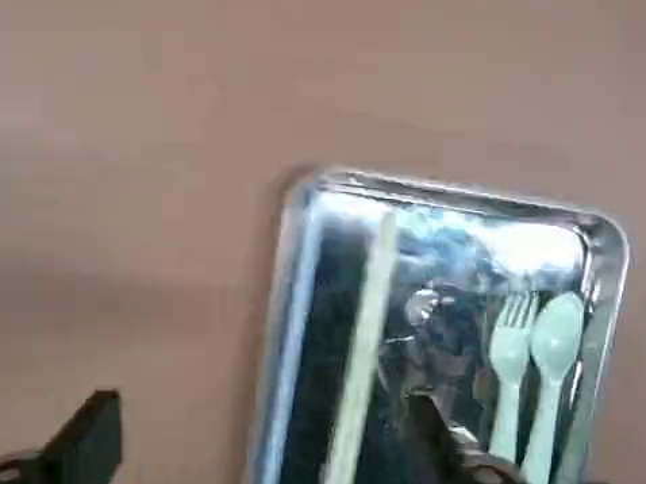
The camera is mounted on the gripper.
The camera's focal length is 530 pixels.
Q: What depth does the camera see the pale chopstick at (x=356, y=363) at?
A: 32.2 cm
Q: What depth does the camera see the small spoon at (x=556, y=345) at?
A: 33.5 cm
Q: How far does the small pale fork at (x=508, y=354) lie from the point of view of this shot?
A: 33.7 cm
